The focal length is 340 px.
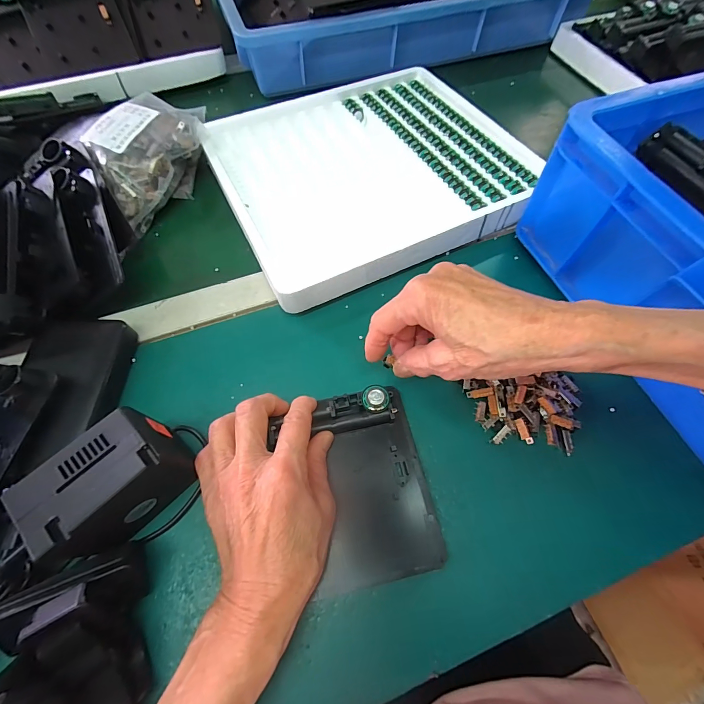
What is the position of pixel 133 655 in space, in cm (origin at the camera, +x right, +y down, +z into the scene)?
(-12.9, 17.9, 20.1)

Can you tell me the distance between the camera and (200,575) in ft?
0.753

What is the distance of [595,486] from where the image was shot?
25.7 centimetres

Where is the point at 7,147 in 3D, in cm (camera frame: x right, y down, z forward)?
(-36.1, -21.5, 35.8)

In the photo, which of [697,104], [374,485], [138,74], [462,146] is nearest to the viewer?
[374,485]

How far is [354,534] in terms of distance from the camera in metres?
0.241

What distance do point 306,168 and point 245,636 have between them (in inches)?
17.06

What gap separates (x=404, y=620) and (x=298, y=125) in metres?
0.517

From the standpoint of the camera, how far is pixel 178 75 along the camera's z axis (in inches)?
18.96

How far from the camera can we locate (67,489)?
18.6cm

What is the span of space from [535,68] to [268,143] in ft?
1.652

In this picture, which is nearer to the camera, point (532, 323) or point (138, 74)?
point (532, 323)

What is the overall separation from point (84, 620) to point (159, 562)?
0.053m

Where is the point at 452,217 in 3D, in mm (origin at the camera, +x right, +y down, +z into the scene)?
(99, -132, 335)

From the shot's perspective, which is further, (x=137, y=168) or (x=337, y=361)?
(x=137, y=168)

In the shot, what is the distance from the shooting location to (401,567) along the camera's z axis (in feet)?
0.760

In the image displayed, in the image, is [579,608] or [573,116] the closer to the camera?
[573,116]

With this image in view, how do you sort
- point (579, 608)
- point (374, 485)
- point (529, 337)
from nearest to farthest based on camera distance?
1. point (529, 337)
2. point (374, 485)
3. point (579, 608)

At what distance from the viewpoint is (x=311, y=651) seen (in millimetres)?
212

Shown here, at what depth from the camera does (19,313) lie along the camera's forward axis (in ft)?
0.902

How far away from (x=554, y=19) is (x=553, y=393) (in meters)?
0.623

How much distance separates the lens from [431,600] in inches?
8.76

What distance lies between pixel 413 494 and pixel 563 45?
0.707 m
